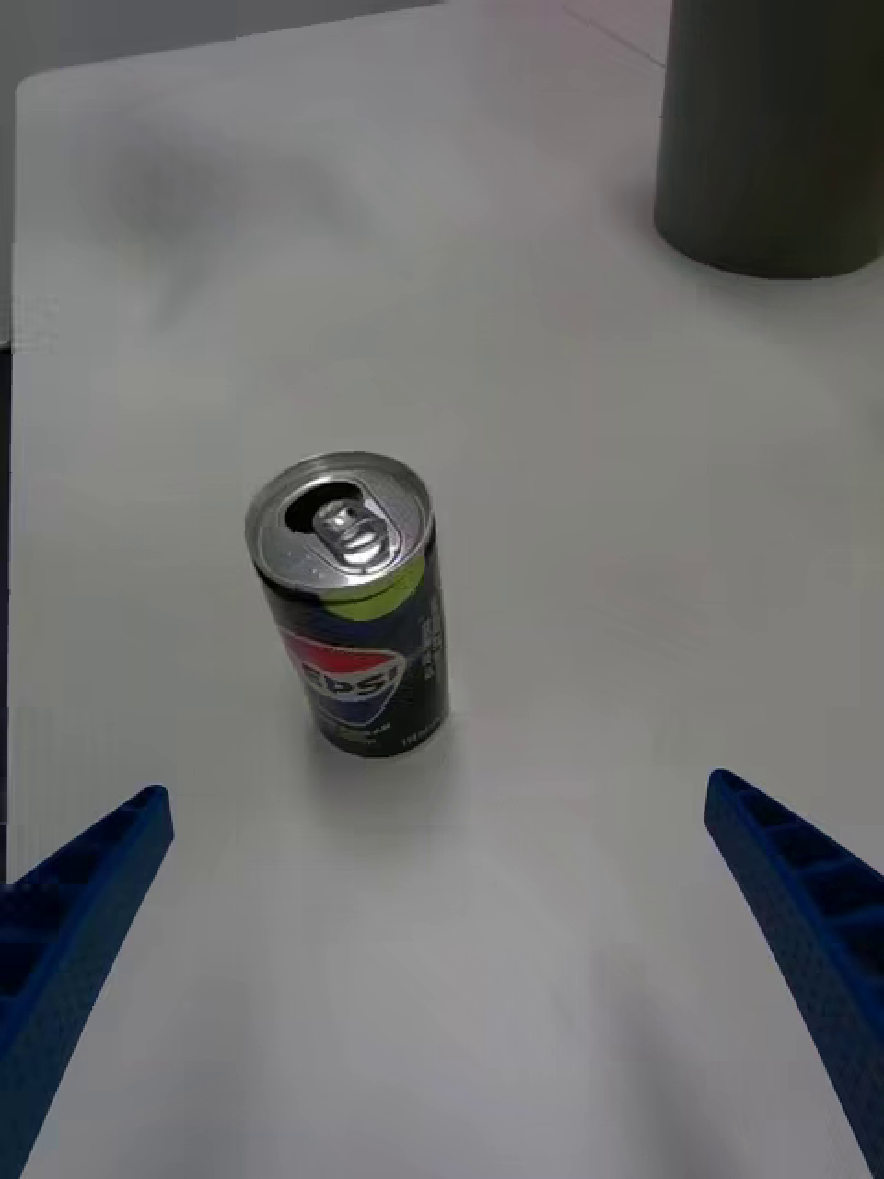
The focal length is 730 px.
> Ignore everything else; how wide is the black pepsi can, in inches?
1.9 inches
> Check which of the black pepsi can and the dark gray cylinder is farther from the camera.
the dark gray cylinder
